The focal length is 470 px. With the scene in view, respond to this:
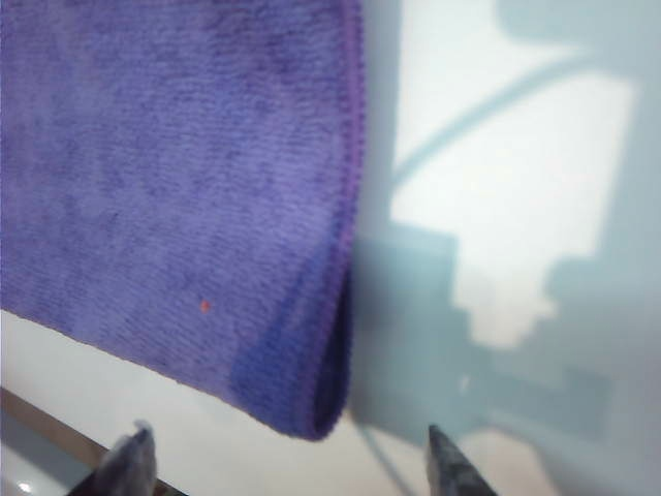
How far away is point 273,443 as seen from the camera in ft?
0.574

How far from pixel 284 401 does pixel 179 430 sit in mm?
92

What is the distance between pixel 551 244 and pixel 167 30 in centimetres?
11.9

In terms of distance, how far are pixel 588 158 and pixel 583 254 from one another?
0.021 meters

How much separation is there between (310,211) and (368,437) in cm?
7.7

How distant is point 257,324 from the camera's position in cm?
14.2

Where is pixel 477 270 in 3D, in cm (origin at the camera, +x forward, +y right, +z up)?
(11.8, 3.5, -0.6)

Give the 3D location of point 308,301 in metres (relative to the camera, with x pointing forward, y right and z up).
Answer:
(0.131, -0.008, -0.015)

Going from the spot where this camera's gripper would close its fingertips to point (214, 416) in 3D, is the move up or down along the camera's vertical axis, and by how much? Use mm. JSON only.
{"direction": "down", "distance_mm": 31}

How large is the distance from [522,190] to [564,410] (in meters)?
0.056

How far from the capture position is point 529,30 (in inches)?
3.88

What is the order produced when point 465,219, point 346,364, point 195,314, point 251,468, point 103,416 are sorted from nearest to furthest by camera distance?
point 465,219
point 346,364
point 195,314
point 251,468
point 103,416

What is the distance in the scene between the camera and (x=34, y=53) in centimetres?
17.3

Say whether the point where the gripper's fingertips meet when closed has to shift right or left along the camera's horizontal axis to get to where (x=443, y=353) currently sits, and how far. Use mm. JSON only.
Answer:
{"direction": "right", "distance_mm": 38}

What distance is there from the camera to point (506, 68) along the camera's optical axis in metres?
0.103

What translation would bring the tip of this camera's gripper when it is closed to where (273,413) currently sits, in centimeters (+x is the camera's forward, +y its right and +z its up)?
(4.1, -0.9, -1.1)

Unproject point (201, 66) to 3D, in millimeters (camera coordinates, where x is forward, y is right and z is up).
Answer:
(133, -38, 51)

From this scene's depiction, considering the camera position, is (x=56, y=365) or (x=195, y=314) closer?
(x=195, y=314)

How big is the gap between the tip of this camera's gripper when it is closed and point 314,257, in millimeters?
48

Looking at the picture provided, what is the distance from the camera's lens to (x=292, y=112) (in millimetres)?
123

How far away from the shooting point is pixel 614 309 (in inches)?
4.13

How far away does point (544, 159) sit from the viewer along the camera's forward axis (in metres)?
0.104

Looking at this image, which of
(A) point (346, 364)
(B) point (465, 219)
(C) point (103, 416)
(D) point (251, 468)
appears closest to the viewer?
(B) point (465, 219)

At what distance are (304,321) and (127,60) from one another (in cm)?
9.9

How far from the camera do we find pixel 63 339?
0.231 metres

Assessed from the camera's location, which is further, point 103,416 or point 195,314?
point 103,416

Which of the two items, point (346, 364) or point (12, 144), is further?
point (12, 144)
